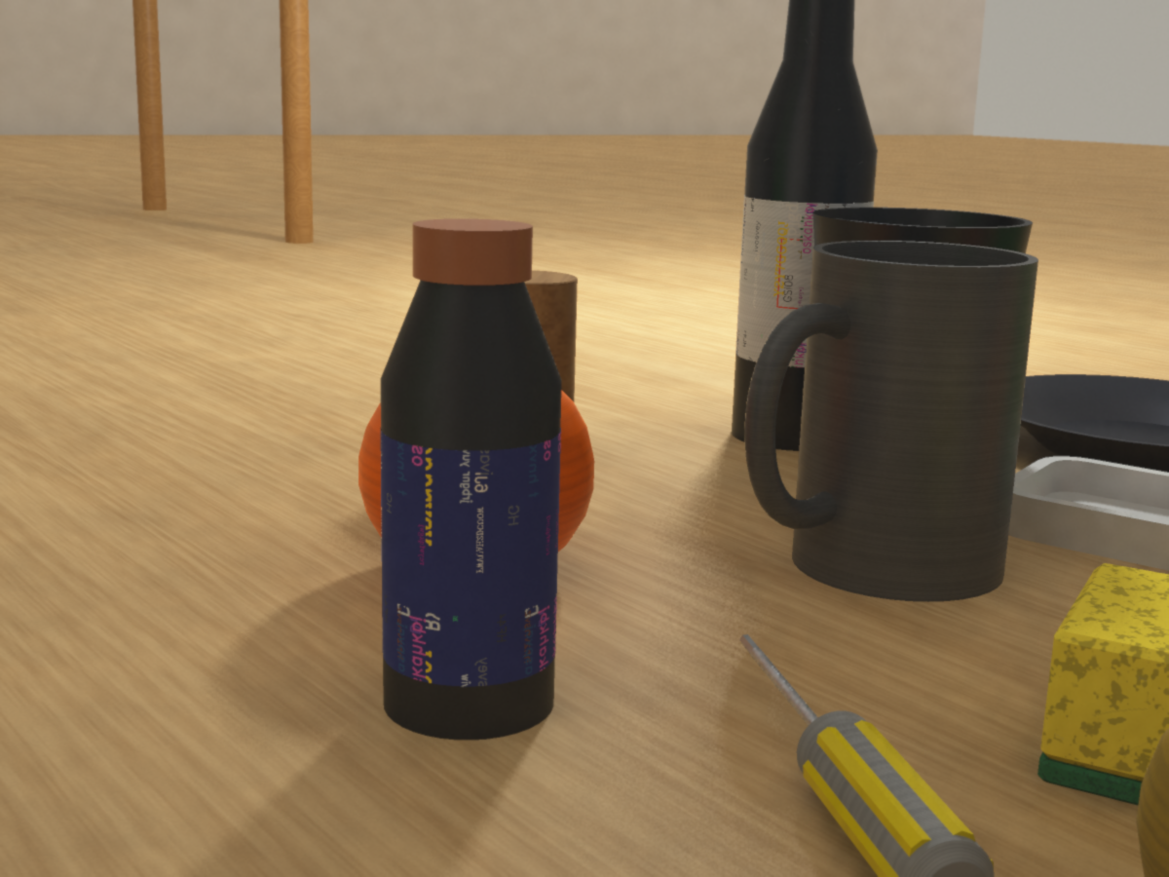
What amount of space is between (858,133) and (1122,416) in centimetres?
21.9

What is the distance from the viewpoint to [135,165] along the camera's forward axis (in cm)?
248.8

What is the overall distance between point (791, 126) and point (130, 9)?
3.343 metres

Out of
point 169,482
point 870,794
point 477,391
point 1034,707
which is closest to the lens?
point 870,794

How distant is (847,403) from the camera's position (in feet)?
1.502

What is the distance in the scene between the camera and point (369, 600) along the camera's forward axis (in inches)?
17.70

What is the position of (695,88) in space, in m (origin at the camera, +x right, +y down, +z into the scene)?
(0.383, -1.212, 4.805)

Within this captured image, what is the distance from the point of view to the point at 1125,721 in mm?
330

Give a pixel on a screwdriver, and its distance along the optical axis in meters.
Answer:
[878, 794], 0.295 meters

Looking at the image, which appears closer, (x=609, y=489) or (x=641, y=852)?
(x=641, y=852)

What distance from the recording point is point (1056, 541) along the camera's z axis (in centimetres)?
52.3

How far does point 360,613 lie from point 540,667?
0.317 feet

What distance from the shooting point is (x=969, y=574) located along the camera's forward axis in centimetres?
46.4

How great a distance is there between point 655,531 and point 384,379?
20.1cm

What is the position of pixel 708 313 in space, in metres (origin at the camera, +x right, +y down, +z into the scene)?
(0.093, -0.094, 1.040)

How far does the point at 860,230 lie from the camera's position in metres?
0.558

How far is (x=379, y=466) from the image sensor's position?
44.3 cm

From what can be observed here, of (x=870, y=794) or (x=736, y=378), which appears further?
(x=736, y=378)
